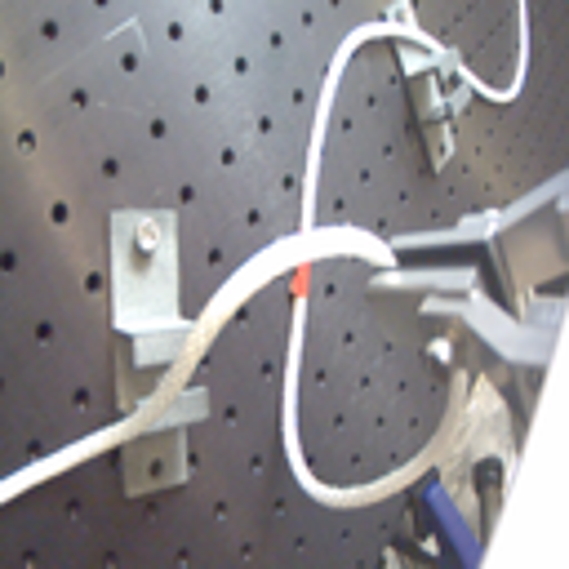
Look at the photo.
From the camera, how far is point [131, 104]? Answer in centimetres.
Roughly 17.7 cm from the viewpoint.
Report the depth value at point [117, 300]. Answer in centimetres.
It's about 17.3 cm away.
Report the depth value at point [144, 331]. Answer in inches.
6.2 in or so.
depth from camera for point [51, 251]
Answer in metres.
Point [51, 251] sits about 0.160 m away.
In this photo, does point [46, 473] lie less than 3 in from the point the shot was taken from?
No
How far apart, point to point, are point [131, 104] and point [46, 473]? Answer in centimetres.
The distance is about 11.3 cm.
